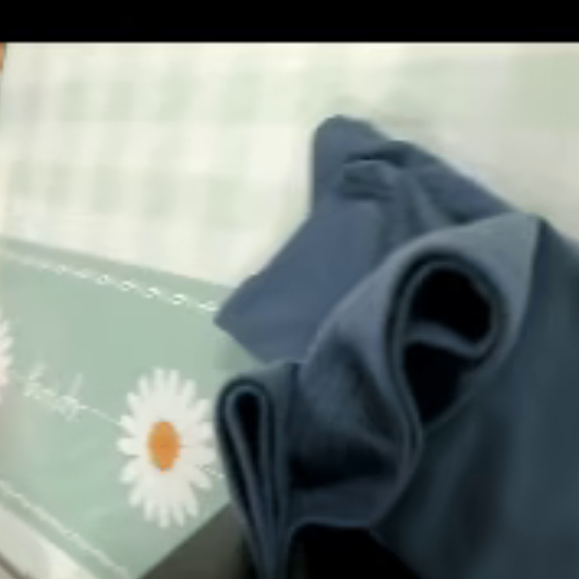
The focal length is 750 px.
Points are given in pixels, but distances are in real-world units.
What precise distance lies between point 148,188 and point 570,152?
35.2 cm

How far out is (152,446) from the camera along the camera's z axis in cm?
58.5

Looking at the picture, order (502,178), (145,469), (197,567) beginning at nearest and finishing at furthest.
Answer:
(197,567) → (502,178) → (145,469)

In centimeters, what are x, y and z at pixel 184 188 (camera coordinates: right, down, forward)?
(-8.3, -8.0, 60.1)

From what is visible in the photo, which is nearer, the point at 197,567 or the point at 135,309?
the point at 197,567

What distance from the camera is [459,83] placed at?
1.468ft

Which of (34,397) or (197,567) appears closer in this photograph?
(197,567)

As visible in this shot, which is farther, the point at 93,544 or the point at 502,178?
the point at 93,544

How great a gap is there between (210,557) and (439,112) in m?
0.363

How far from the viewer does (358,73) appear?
49.9 centimetres

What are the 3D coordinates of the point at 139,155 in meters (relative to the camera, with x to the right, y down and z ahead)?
(-0.128, -0.114, 0.649)

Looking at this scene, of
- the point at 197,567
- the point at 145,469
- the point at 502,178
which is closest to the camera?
the point at 197,567

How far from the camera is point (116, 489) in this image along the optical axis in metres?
0.610

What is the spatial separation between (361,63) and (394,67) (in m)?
0.027

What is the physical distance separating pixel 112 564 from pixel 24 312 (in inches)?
10.98

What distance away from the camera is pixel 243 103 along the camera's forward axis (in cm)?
56.9

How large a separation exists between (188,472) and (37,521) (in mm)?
222

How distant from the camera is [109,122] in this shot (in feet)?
2.248

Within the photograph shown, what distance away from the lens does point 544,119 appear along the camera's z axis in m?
0.409

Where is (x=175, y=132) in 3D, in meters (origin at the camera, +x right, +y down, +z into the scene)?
(-0.093, -0.127, 0.620)

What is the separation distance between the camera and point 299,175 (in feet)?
1.710

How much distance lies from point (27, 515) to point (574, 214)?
56.2cm

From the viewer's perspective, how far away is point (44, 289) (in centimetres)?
72.7
